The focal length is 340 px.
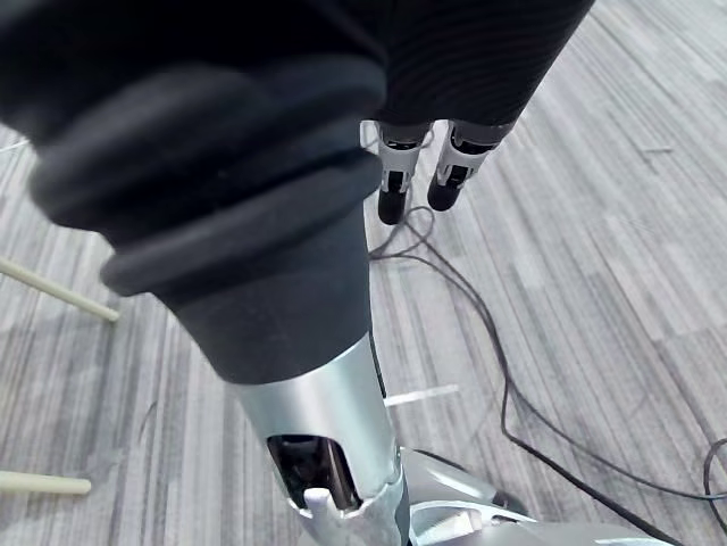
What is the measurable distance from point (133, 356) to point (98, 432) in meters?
0.158

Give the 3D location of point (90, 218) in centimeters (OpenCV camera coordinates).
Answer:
(-5.7, -1.4, 7.4)

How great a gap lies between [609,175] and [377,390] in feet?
2.773

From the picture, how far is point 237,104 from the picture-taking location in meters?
0.064

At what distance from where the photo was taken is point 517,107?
0.081m

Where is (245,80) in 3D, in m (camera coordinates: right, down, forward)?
(-0.020, -0.038, 0.063)

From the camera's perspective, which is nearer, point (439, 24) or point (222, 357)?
point (439, 24)

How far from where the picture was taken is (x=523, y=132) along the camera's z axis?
32.45 inches

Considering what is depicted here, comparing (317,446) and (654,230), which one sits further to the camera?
(654,230)

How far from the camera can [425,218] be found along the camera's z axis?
29.94 inches

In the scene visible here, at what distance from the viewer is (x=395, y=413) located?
0.574 m

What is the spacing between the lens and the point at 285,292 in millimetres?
85

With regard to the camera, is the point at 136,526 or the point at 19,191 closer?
the point at 136,526

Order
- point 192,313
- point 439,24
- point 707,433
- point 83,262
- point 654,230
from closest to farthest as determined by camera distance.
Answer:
point 439,24, point 192,313, point 707,433, point 654,230, point 83,262

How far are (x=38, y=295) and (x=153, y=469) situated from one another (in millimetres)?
638

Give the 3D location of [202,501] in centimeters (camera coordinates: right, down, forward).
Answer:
(-25.4, 36.4, 57.8)

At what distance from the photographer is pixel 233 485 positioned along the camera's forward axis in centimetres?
57.9

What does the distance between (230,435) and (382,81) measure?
2.212 ft

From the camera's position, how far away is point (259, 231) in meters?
0.075

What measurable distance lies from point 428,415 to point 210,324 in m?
0.540

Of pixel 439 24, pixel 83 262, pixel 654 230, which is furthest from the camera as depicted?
pixel 83 262

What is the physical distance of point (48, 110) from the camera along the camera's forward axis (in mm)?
63

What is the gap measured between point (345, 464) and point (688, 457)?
2.007ft
